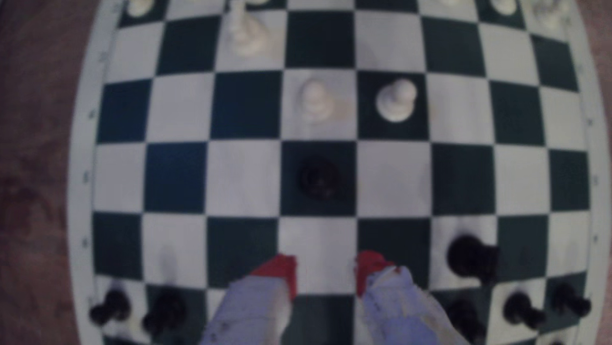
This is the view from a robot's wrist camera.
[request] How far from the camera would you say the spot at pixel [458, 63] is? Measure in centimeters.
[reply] approximately 19.6 centimeters
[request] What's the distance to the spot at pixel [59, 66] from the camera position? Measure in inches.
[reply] approximately 7.7 inches
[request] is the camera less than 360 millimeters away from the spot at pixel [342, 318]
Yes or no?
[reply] yes
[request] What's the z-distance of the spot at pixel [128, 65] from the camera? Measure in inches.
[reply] approximately 7.7 inches
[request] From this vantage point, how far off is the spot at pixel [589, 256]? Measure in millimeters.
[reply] approximately 187 millimeters
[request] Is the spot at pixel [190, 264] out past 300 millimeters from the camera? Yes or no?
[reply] no
